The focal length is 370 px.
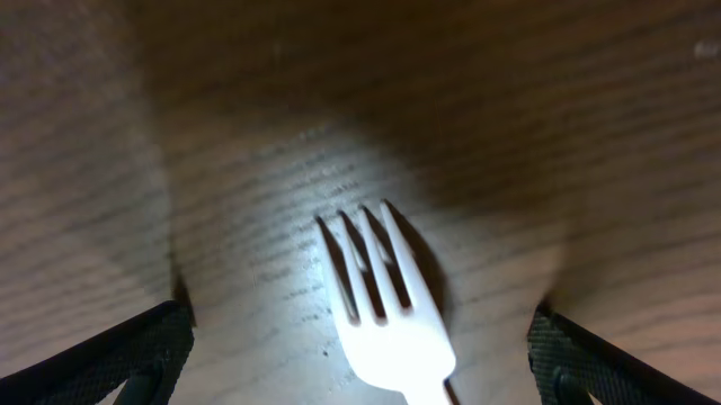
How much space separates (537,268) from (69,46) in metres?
0.102

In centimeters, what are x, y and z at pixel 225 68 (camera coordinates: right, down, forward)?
(-2.3, -2.3, 6.4)

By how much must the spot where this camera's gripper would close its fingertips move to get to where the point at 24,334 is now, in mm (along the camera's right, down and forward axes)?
(-92, 2, 5)

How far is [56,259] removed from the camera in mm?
87

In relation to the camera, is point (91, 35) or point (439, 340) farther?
point (439, 340)

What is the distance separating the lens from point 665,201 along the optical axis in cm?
7.3

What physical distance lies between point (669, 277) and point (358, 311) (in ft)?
0.234

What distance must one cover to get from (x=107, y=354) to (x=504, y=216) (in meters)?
0.082

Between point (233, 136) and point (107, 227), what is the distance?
3.9cm

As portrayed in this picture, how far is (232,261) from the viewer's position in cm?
8.5

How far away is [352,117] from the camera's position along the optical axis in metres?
0.068

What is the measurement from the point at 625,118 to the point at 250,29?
0.068 m

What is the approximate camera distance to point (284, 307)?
0.300ft

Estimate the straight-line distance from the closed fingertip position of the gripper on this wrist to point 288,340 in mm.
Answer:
18

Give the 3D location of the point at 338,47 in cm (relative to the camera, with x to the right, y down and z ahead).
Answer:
(-0.3, -2.6, 6.2)

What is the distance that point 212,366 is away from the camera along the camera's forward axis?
0.341 ft

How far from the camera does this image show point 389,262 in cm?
8.2

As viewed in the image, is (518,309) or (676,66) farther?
(518,309)

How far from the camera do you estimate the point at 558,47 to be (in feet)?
0.198

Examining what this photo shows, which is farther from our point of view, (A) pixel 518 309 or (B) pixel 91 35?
(A) pixel 518 309

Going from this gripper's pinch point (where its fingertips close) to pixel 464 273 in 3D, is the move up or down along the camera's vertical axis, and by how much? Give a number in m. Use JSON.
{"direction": "up", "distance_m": 0.018}

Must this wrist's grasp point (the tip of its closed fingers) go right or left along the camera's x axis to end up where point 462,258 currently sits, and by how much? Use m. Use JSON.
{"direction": "right", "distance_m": 0.024}

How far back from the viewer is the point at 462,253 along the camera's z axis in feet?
0.267

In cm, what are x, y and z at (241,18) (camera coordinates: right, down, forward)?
(-1.9, -3.0, 6.0)
